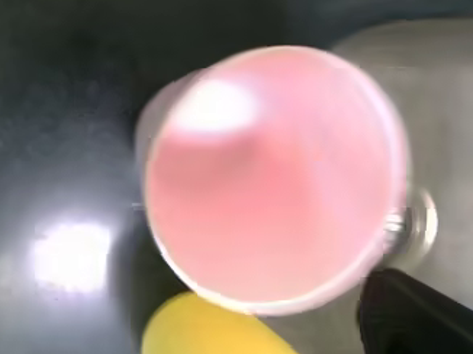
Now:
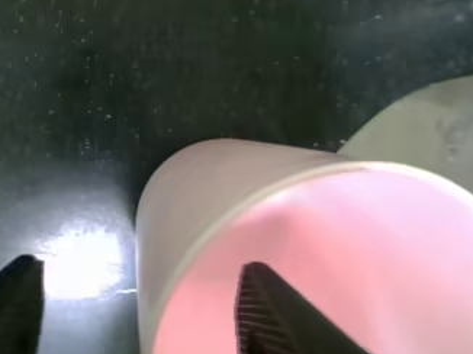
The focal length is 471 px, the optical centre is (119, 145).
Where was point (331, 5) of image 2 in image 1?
out of view
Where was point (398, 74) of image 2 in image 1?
[338, 25]
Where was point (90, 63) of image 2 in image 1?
[94, 21]
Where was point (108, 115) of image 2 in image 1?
[109, 63]
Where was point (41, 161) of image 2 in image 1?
[58, 101]
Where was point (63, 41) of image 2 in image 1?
[72, 5]
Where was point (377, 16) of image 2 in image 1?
out of view
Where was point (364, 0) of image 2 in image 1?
out of view
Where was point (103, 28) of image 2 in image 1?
out of view
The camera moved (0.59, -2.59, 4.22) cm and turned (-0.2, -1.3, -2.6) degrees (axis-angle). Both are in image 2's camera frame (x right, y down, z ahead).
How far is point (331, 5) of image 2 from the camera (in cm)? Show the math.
Same point in image 1: out of view, so can't triangulate
Depth by eye ≈ 16.7 cm
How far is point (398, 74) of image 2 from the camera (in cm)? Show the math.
Same point in image 1: (338, 25)
Lens distortion: small
With the camera's turn undone = (338, 25) rotated by (0.2, 1.3, 2.6) degrees = (357, 32)
Parallax in y = 32 - 74 = -42 px
Pixels from centre = 32 - 145 = -113 px
Depth = (focal length * move down - pixels from centre * move ahead) / parallax = (471 * (-2.59) - (-113) * 4.22) / (-42) = (-1219.89 - (-476.86)) / (-42) = -743.03 / (-42) = 17.7 cm
